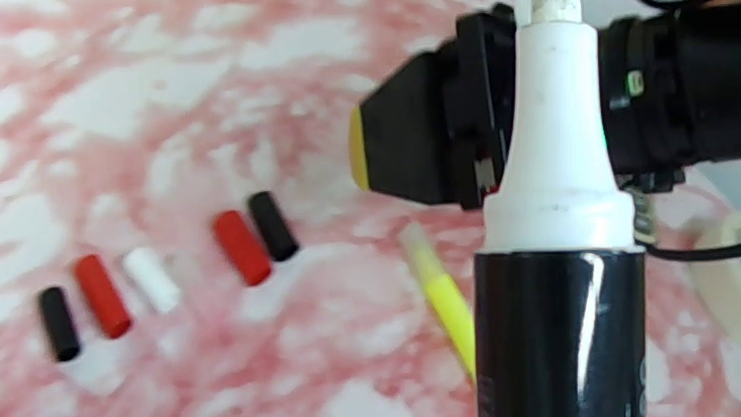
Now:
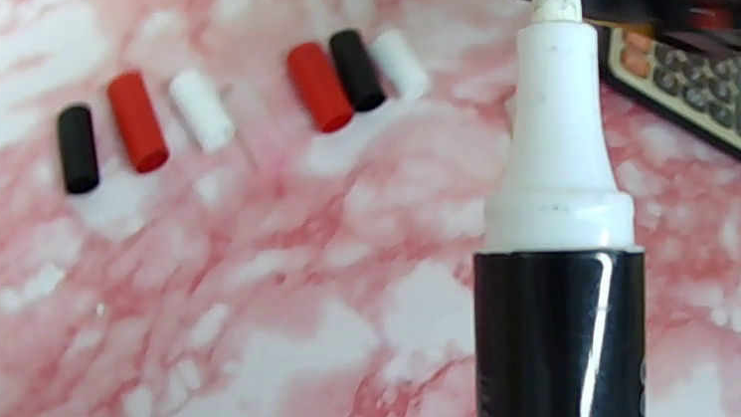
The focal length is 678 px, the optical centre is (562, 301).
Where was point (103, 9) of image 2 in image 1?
[55, 196]
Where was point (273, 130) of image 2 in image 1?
[211, 290]
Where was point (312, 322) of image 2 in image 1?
out of view
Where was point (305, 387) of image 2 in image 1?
out of view
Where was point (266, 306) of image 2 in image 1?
out of view
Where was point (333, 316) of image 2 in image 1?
out of view
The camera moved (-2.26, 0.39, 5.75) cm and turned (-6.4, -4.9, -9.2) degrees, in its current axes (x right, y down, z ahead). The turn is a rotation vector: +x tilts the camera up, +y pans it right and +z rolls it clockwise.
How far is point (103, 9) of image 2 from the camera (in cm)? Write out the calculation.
In image 1: (55, 196)
Lens distortion: too large to triangulate
Estimated depth ≈ 20.8 cm
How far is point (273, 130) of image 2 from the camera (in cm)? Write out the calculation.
In image 1: (211, 290)
Lens distortion: too large to triangulate
Estimated depth ≈ 23.8 cm
